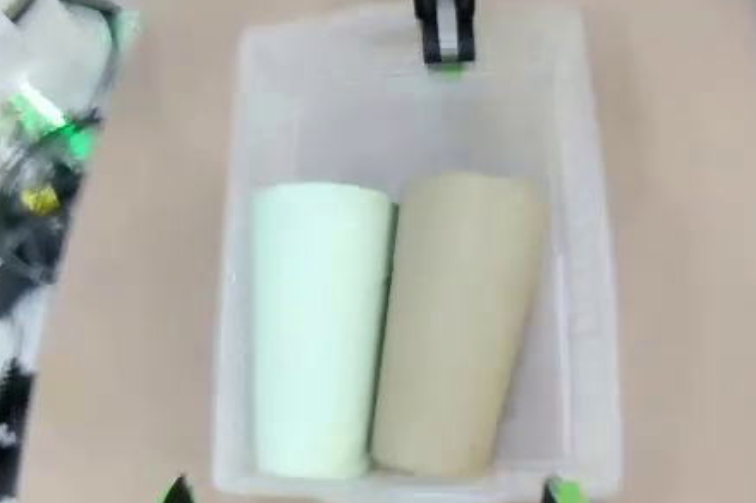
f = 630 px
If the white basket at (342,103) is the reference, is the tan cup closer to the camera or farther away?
Closer

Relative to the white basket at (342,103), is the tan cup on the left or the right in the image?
Right

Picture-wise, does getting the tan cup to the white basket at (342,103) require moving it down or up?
Up

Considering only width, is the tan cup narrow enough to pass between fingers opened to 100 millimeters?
Yes

